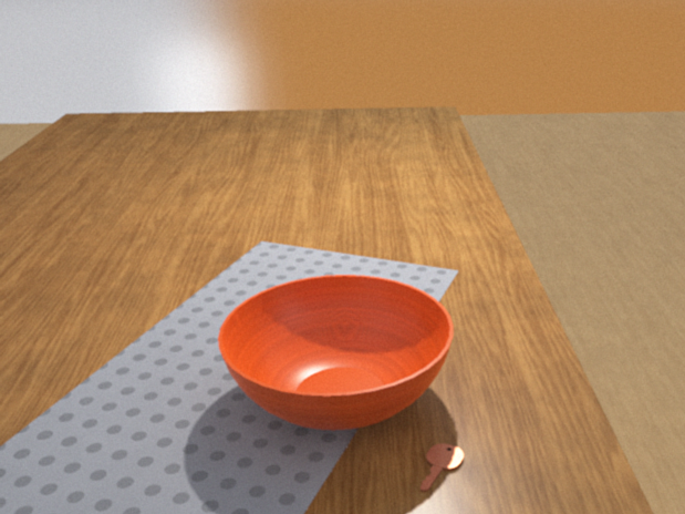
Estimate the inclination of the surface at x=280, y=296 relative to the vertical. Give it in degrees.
~13 deg.

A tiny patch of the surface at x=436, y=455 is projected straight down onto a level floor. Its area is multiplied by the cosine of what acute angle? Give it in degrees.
~0 deg.

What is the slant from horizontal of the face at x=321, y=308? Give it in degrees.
~63 deg.

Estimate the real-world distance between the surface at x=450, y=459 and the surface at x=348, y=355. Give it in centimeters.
~16.9 centimeters.

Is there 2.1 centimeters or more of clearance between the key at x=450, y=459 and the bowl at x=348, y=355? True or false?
True.

